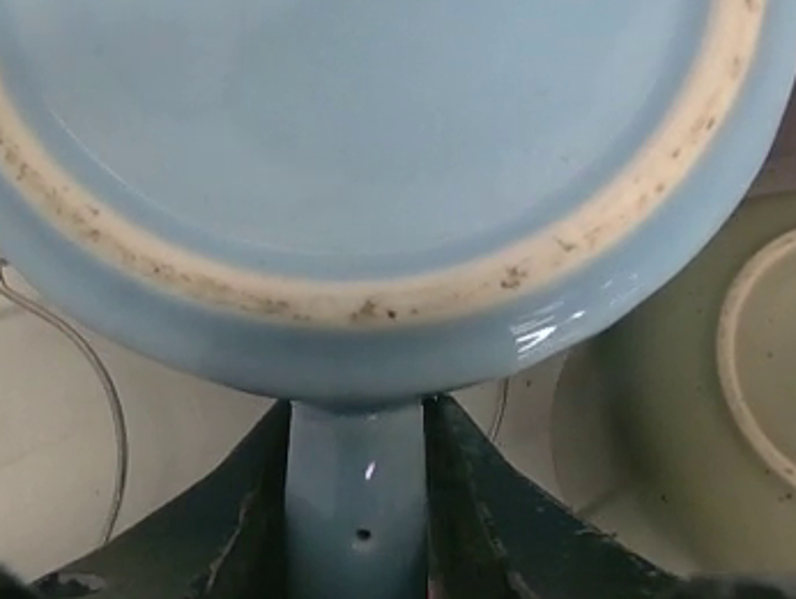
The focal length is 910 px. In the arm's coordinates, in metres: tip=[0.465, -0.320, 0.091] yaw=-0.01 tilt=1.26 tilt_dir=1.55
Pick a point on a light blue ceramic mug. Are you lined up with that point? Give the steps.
Light blue ceramic mug: pixel (348, 65)
Spot straight below the gripper: (372, 413)
Error right in the picture ≈ -0.003 m
Error up in the picture ≈ 0.017 m
Picture right, in the arm's axes = (cos(yaw), sin(yaw)) = (cos(-0.01), sin(-0.01)) = (1.000, -0.010)
Picture up, in the arm's axes = (-sin(yaw), cos(yaw)) = (0.010, 1.000)
Move = error right * picture right + error up * picture up = -0.003 * (1.000, -0.010) + 0.017 * (0.010, 1.000) = (-0.003, 0.017) m
Target = tip + move = (0.465, -0.320) + (-0.003, 0.017) = (0.462, -0.303) m
Distance to move = sqrt((-0.003)^2 + 0.017^2) = 0.017 m
Lined up (within 0.02 m)? 0.017 < 0.02, so yes
